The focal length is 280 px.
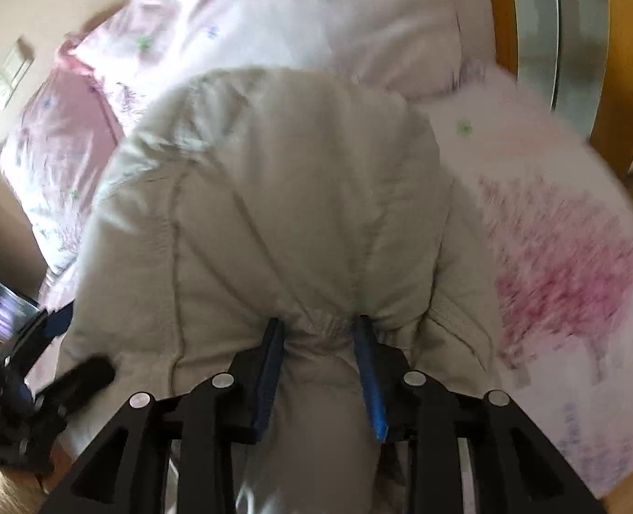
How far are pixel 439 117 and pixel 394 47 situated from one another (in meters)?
0.105

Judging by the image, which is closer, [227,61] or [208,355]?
[208,355]

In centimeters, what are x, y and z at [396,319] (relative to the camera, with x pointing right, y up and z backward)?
(3.4, -2.7, -11.6)

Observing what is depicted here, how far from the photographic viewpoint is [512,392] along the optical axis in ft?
0.466

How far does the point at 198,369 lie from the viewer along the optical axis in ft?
0.344

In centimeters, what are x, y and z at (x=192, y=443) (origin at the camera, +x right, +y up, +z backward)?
(-2.9, -4.4, -5.1)

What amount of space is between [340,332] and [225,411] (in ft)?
0.197

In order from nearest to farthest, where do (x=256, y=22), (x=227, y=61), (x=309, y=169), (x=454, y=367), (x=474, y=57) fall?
(x=454, y=367) < (x=309, y=169) < (x=256, y=22) < (x=227, y=61) < (x=474, y=57)

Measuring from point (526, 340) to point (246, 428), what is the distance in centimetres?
19.2

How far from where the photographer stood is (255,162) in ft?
0.412

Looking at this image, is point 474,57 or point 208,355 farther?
point 474,57

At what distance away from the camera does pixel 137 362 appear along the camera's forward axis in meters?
0.104

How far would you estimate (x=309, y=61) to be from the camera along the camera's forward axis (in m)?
0.272

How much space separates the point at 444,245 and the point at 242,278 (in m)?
0.094

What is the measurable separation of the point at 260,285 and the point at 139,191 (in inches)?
3.49

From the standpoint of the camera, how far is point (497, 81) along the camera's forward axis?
0.958 ft

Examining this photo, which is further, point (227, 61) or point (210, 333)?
point (227, 61)

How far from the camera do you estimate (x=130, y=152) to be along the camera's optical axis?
0.140 metres

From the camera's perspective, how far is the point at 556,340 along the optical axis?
0.469 feet

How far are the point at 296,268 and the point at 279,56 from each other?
0.281m

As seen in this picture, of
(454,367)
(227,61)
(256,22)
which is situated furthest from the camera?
(227,61)

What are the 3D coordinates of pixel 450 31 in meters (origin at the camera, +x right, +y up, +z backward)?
(0.184, 0.312, -0.264)

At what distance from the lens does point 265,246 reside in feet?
0.388
